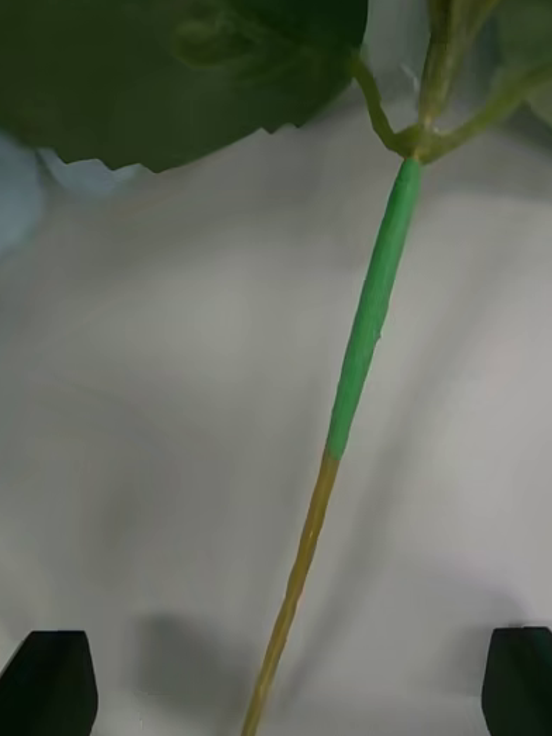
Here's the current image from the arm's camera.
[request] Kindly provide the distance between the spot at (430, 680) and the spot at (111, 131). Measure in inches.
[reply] 4.7 inches
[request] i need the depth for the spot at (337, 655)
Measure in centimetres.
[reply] 10.8 centimetres
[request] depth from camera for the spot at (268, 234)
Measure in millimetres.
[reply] 100 millimetres
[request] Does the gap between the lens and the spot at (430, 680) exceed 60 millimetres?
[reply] yes
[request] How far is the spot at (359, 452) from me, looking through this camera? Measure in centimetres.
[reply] 10.2 centimetres
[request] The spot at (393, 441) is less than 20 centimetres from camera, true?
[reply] yes
